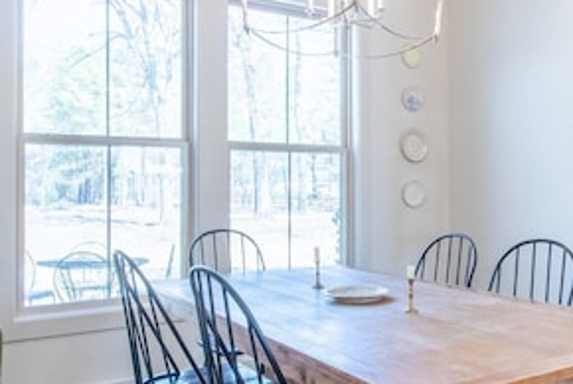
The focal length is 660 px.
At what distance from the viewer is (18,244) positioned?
3592 millimetres

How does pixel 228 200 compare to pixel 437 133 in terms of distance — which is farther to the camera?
pixel 437 133

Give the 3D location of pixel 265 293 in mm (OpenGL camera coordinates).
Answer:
(-71, -402, -2681)

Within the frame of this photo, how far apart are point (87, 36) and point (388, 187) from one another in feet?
6.65

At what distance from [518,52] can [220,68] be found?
1.86 m

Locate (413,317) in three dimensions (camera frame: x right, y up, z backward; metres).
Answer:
(0.42, -0.41, -2.12)

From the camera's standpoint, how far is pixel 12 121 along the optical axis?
355 cm

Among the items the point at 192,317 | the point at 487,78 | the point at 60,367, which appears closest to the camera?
the point at 192,317

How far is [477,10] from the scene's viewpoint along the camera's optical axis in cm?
444

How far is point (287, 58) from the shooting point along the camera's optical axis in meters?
4.27

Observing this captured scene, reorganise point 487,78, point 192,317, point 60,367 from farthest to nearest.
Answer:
1. point 487,78
2. point 60,367
3. point 192,317

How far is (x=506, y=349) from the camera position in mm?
1668

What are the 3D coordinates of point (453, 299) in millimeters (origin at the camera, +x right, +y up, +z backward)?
(624, -404, -2410)

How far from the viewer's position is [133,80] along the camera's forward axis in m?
3.87

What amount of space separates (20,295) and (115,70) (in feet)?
4.12

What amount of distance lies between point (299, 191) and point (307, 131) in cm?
39

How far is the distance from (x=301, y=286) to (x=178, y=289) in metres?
0.49

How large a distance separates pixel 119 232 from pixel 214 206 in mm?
515

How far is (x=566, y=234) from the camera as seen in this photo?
12.1 feet

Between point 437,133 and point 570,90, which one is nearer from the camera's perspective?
point 570,90

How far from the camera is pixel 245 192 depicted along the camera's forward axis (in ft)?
13.5

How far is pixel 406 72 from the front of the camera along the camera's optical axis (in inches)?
180
